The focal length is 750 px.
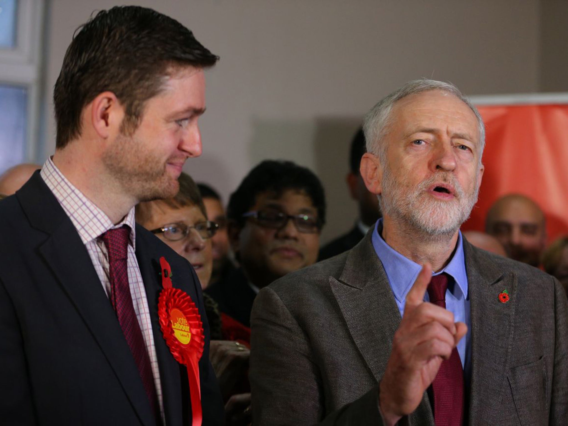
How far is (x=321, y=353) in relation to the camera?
1.93m

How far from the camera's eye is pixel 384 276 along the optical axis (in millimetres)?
2080

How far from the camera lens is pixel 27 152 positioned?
471cm

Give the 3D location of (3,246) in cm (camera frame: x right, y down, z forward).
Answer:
(-58, 7, 156)

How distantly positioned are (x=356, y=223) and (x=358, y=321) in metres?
2.61

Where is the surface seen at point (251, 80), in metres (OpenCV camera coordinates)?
(-0.23, -0.93, 5.30)

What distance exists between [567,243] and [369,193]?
44.5 inches

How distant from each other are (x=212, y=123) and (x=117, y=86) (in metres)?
3.50

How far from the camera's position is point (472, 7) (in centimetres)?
586

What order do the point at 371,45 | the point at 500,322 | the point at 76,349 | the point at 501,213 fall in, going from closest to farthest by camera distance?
the point at 76,349, the point at 500,322, the point at 501,213, the point at 371,45

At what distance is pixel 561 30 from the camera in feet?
18.9

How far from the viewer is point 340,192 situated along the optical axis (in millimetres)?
5570

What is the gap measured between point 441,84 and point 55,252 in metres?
1.27

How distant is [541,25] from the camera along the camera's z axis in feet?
19.7

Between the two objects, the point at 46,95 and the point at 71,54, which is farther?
the point at 46,95

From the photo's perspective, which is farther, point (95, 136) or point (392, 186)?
point (392, 186)

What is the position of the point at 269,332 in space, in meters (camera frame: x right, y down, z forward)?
(-0.04, 0.32, 2.02)

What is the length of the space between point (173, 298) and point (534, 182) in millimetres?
3342

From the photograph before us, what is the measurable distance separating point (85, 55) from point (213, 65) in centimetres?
31

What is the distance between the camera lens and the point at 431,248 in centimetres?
213

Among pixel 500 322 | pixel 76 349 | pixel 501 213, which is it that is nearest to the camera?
pixel 76 349

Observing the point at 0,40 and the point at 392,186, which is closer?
the point at 392,186

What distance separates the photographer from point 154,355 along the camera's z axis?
68.6 inches
